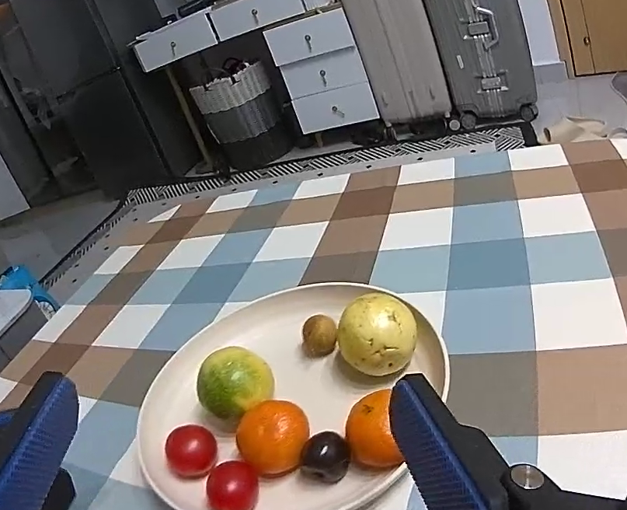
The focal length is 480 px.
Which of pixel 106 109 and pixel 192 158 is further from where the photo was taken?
pixel 192 158

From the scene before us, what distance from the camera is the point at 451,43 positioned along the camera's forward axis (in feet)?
5.283

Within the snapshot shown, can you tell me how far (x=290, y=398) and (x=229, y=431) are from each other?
45mm

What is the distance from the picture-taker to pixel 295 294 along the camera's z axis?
1.185 feet

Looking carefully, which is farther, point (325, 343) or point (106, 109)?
point (106, 109)

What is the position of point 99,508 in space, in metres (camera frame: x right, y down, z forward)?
(-0.133, 0.166, 0.255)

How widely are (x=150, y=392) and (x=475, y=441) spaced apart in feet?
0.860

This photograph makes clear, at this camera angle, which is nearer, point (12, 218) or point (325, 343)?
point (325, 343)

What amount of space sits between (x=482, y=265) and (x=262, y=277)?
0.201 meters

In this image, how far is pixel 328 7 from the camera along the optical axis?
1676 mm

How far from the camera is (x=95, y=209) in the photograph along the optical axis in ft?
8.067

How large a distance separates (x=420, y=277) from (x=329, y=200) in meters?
0.195

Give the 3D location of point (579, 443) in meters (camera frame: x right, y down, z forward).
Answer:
(0.145, 0.097, 0.211)

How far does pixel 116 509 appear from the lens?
25.2 cm

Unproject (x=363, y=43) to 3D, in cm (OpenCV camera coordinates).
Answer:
(21.5, -80.8, 171.5)

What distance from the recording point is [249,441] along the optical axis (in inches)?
9.45

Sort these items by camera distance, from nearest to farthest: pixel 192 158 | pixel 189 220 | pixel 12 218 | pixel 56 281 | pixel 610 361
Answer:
pixel 610 361
pixel 189 220
pixel 56 281
pixel 192 158
pixel 12 218

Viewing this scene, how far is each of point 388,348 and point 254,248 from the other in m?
0.260

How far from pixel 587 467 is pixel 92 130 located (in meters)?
2.532

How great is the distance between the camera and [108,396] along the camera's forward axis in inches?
14.00

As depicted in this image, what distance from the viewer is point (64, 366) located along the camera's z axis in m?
0.409

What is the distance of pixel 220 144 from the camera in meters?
2.157

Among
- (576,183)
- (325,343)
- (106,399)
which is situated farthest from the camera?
(576,183)
